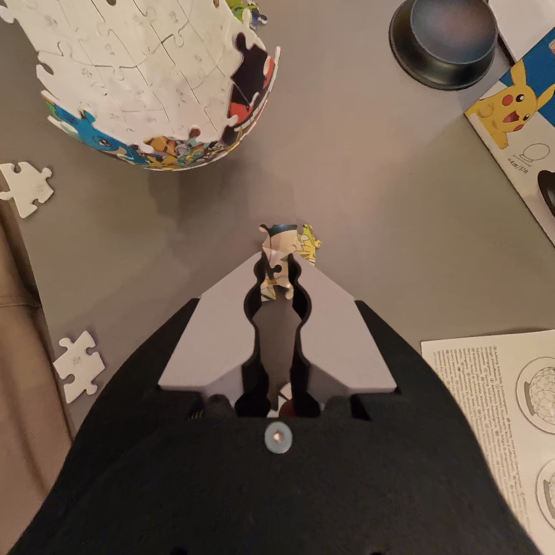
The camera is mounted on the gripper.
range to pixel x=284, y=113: 18.0 centimetres
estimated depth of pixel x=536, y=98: 15.0 centimetres
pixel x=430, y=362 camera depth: 16.5 centimetres
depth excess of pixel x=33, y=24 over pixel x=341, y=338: 4.1 centimetres
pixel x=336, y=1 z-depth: 19.4 centimetres
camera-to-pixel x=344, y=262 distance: 17.0 centimetres
